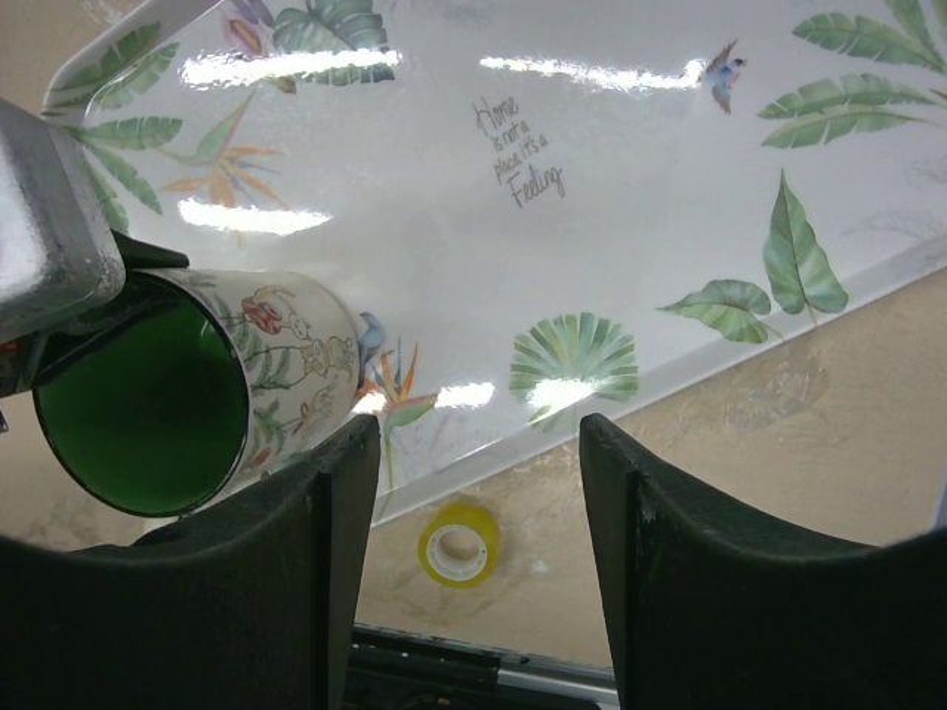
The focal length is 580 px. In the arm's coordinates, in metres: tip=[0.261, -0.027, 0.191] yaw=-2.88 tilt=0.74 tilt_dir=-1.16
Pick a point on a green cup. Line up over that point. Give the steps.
Green cup: pixel (148, 392)
Going straight down, the gripper lands at: (526, 340)
Offset right in the picture ≈ -0.174 m
Offset up in the picture ≈ -0.017 m
Picture right, in the arm's axes = (cos(yaw), sin(yaw)) = (cos(-2.88), sin(-2.88)) = (-0.966, -0.259)
Picture up, in the arm's axes = (-sin(yaw), cos(yaw)) = (0.259, -0.966)
Move = offset right × picture right + offset up × picture up = -0.174 × (-0.966, -0.259) + (-0.017) × (0.259, -0.966) = (0.164, 0.061) m
New position = tip + move = (0.261, -0.027) + (0.164, 0.061) = (0.425, 0.034) m
Distance to move = √(0.164² + 0.061²) = 0.175 m
Lined up already (within 0.02 m)? 0.175 ≥ 0.02, so no
